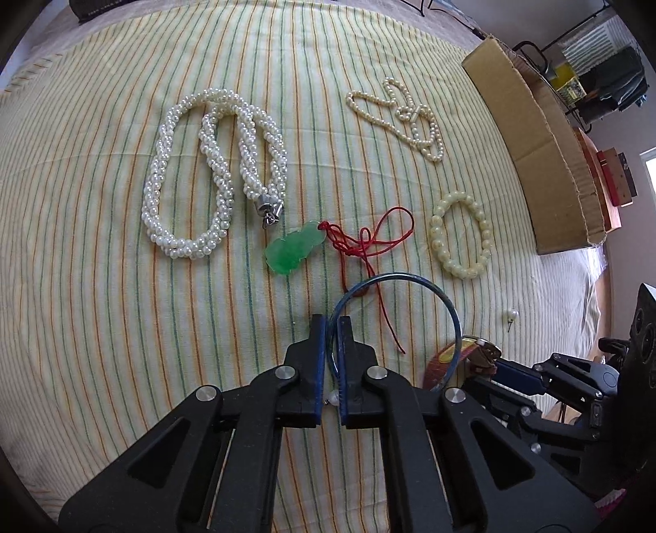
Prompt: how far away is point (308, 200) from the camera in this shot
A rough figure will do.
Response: 122 millimeters

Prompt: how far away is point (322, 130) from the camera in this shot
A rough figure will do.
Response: 131 millimeters

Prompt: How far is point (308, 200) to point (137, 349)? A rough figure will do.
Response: 111 millimeters

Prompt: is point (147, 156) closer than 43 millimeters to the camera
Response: no

